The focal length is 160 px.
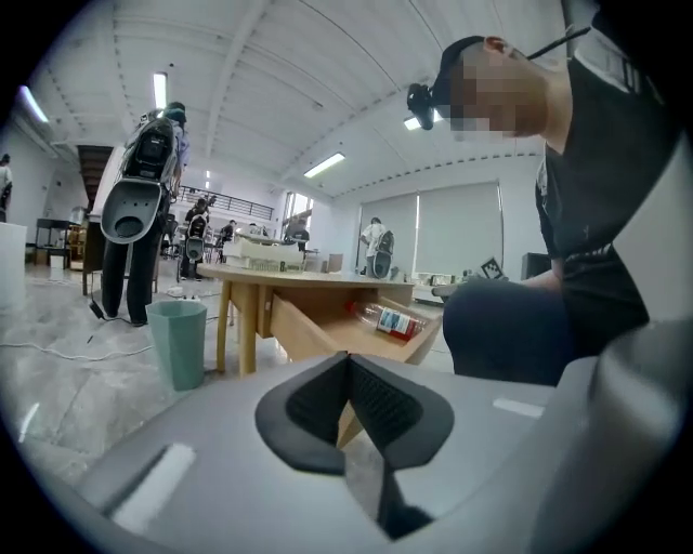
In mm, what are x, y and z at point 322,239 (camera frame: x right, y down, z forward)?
(-827, -1191, 5693)

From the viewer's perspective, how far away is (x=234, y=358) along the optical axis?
0.645 meters

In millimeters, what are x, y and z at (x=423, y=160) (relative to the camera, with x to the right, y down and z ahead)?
(1636, -2350, 2817)

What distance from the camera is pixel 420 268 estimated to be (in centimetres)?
344.9

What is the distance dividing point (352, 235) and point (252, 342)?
15.252 ft

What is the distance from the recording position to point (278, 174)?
3901 millimetres

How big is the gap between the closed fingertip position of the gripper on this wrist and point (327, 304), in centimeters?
37.5

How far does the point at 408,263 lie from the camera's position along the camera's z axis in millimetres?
3653

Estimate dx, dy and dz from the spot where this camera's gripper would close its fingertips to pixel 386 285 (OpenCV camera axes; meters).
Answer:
(0.139, -0.010, 0.468)

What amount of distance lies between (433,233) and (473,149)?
1876mm

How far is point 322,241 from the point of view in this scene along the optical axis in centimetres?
568.5

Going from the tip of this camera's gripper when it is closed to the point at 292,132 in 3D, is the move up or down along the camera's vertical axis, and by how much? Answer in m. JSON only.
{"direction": "up", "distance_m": 2.692}

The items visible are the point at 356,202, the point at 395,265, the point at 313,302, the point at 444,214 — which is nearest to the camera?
the point at 313,302

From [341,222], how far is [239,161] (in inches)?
131.38

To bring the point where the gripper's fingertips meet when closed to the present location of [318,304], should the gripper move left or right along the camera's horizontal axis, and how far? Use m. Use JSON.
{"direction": "left", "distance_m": 0.084}

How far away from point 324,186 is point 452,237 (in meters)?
3.771

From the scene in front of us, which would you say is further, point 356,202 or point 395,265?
point 356,202

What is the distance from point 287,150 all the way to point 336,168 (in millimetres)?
1209

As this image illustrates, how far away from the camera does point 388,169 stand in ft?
11.067

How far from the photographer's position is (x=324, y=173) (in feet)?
12.651

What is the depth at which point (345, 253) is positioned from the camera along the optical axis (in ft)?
16.152

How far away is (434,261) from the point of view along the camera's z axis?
128.05 inches

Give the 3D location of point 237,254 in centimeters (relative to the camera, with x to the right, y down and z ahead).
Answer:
(-32.9, -5.6, 44.5)

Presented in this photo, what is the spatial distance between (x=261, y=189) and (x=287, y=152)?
4286mm

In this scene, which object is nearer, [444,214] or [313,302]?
[313,302]

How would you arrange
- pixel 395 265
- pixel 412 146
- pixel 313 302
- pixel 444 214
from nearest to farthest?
pixel 313 302
pixel 412 146
pixel 444 214
pixel 395 265

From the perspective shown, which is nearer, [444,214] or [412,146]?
[412,146]
